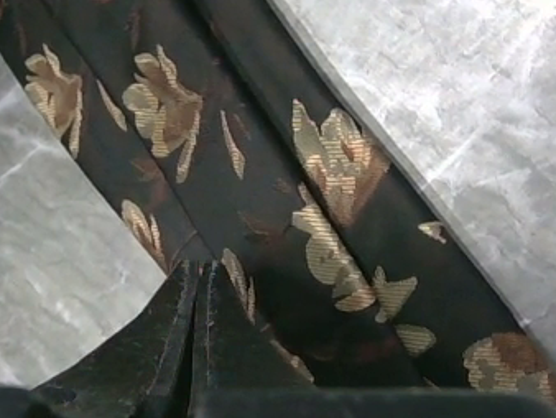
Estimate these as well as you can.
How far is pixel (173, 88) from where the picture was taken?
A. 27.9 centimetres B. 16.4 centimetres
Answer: B
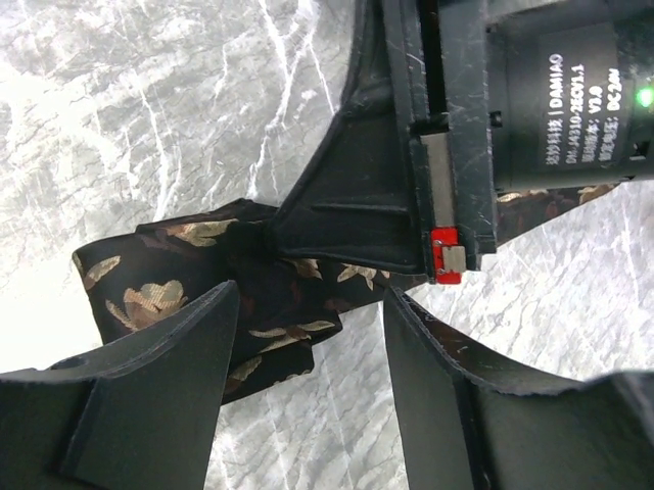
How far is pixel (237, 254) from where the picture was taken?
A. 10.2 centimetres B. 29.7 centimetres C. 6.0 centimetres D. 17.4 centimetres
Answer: D
